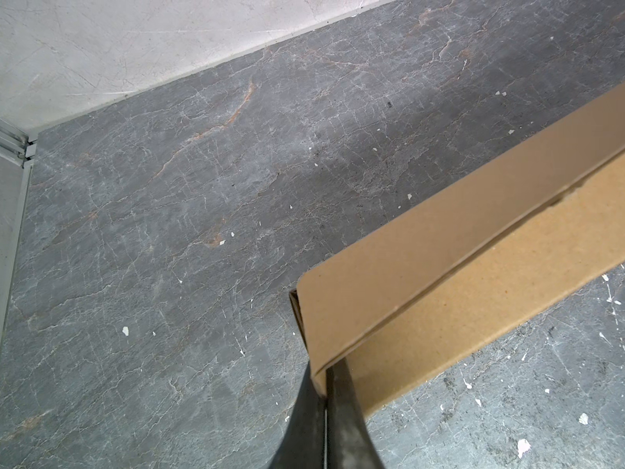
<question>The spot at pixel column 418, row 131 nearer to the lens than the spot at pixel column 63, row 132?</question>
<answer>Yes.</answer>
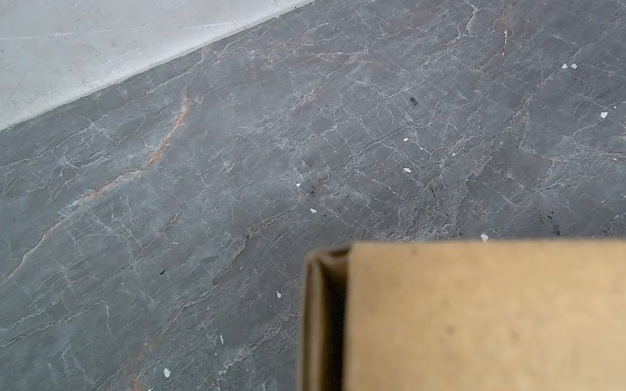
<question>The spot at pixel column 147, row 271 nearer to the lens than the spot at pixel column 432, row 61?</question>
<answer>Yes.</answer>
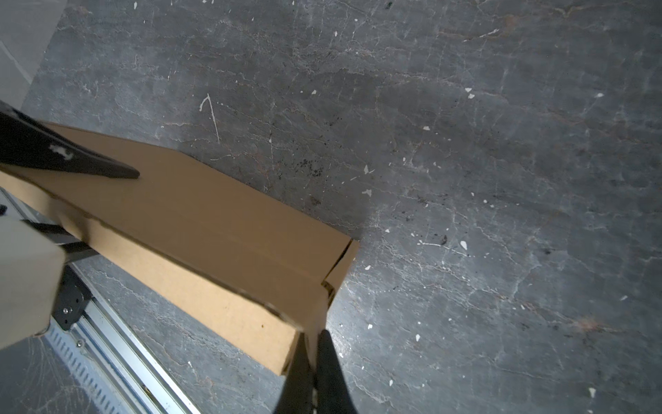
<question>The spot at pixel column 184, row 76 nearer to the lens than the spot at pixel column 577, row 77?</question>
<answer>No.</answer>
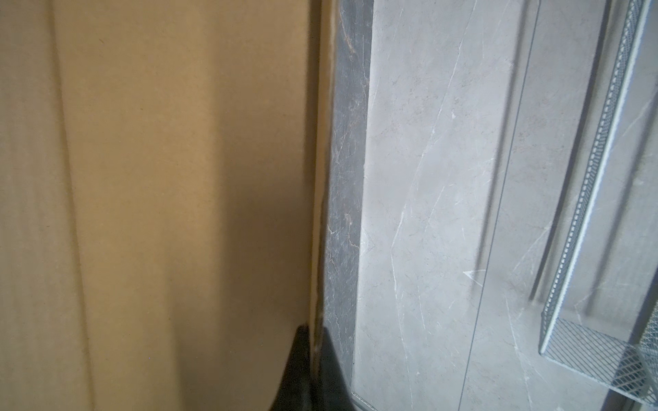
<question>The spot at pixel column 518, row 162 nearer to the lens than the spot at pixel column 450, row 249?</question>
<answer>Yes.</answer>
